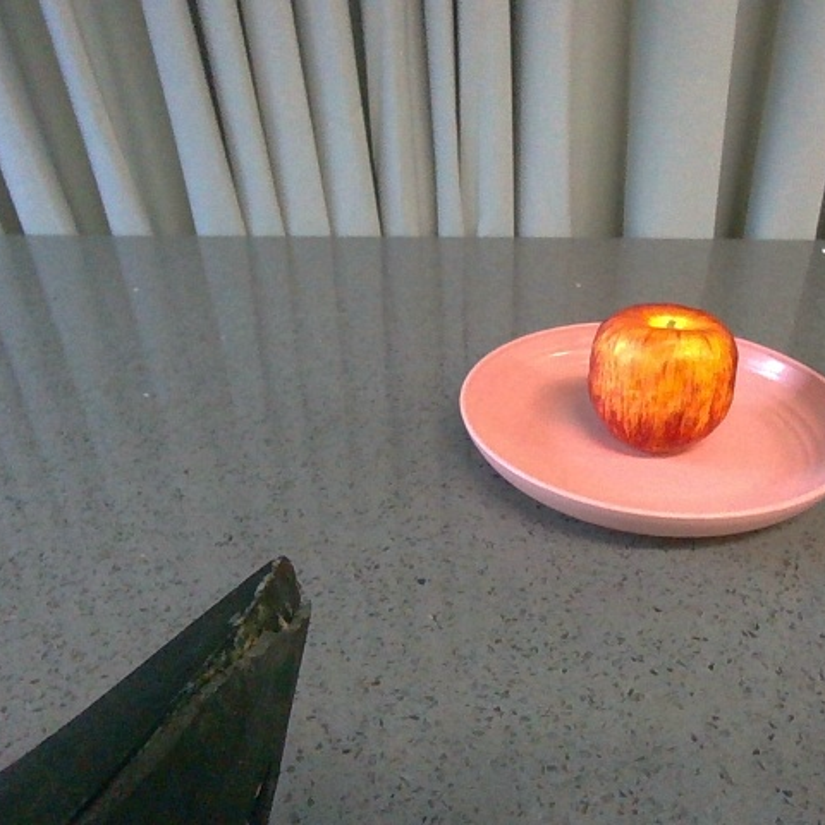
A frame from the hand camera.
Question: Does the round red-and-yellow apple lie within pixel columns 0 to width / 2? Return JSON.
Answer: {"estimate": "no"}

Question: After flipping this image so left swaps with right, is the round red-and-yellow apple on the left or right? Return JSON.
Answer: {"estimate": "left"}

